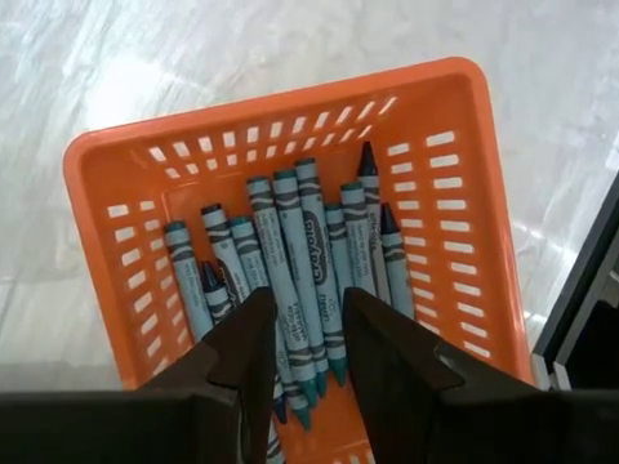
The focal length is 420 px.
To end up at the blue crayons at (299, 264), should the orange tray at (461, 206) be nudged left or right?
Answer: left
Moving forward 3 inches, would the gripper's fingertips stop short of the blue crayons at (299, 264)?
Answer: nope
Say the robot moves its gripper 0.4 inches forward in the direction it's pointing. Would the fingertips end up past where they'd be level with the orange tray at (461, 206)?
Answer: nope
